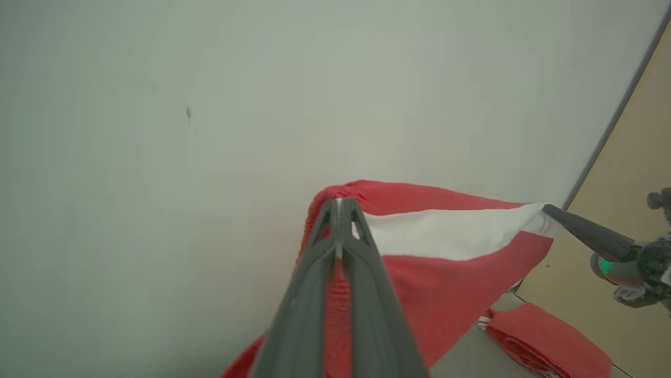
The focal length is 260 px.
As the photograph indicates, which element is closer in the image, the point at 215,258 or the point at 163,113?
the point at 163,113

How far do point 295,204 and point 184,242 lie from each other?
140 millimetres

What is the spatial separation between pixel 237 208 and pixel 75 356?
24.3 centimetres

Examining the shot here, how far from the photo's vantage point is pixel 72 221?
22.4cm

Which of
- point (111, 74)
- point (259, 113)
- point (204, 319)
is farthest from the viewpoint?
point (204, 319)

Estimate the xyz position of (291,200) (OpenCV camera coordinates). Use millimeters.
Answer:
(-60, 1, 342)

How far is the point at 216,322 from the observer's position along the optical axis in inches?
13.83

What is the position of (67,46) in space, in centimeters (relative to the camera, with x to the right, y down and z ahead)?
(-20.6, -11.8, 18.1)

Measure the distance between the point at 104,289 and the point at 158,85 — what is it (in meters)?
0.22

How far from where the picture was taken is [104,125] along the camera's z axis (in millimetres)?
212

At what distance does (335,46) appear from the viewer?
1.006ft

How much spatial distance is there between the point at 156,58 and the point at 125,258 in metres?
0.20

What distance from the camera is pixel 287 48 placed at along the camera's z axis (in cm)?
26.8

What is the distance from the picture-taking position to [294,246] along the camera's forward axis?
37.5 centimetres

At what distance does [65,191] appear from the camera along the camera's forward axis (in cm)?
21.3

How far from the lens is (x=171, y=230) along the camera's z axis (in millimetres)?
274

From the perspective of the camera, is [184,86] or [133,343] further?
[133,343]

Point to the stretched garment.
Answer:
(446,235)
